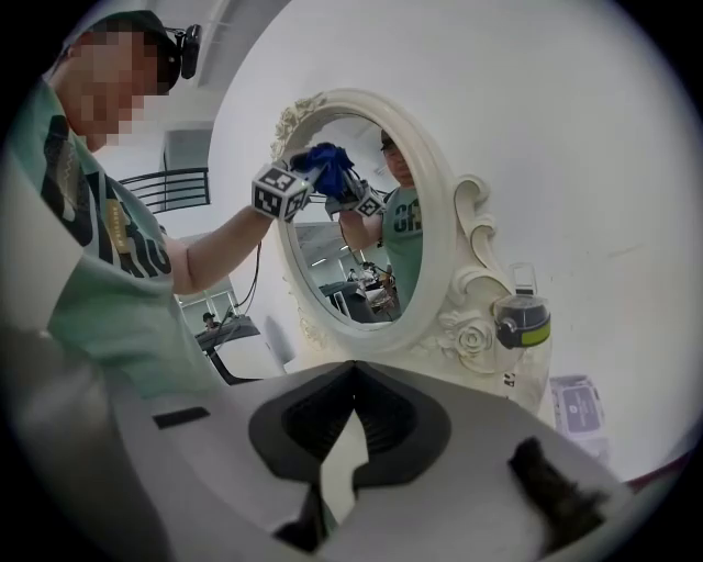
When the blue cloth near (324, 159) and the surface at (434, 257) are compared by distance to the camera, the closer is the surface at (434, 257).
Judging by eye, the surface at (483, 148) is 16.7 cm from the camera.
Between the surface at (438, 375) and the surface at (490, 298), the object deeper in the scene is the surface at (438, 375).
